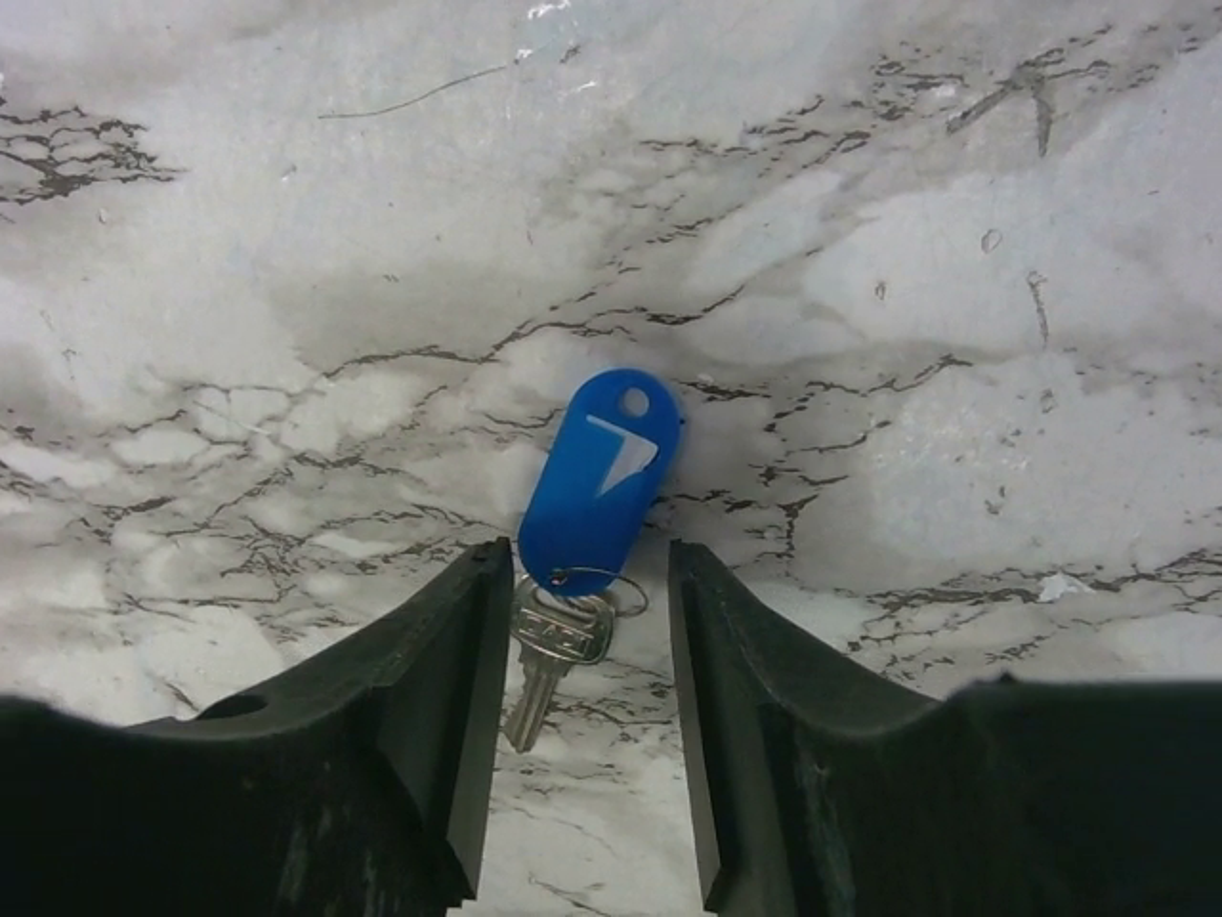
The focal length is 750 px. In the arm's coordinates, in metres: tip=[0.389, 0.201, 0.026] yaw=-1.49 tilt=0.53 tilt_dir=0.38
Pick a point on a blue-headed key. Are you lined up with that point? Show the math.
Blue-headed key: at (621, 428)
Where the gripper would land: (588, 559)
Gap right in the picture ≈ 0.006 m
Gap up in the picture ≈ 0.027 m
Picture right, in the arm's axes = (cos(yaw), sin(yaw)) = (cos(-1.49), sin(-1.49)) = (0.081, -0.997)
Picture up, in the arm's axes = (-sin(yaw), cos(yaw)) = (0.997, 0.081)
Move = gap right × picture right + gap up × picture up = 0.006 × (0.081, -0.997) + 0.027 × (0.997, 0.081) = (0.027, -0.004) m
Target = tip + move = (0.389, 0.201) + (0.027, -0.004) = (0.416, 0.197) m
Distance to move = √(0.027² + (-0.004)²) = 0.027 m
Lined up (within 0.02 m)? 0.027 ≥ 0.02, so no
